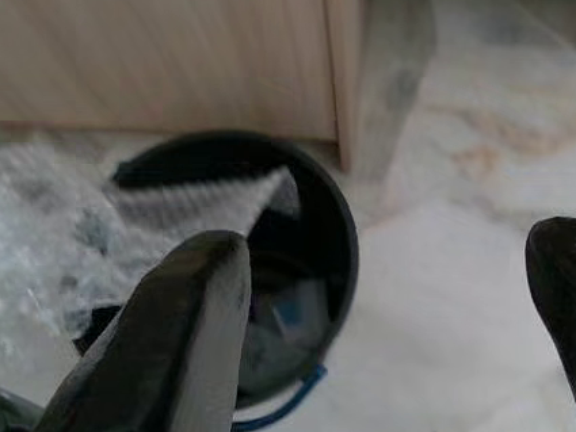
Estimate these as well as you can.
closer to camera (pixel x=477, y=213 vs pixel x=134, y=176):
Pixel x=134, y=176
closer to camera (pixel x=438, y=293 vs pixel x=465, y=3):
Pixel x=438, y=293
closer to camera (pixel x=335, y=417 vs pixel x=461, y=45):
Pixel x=335, y=417
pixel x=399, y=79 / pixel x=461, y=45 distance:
12.2 centimetres
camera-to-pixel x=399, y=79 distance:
90.9 centimetres
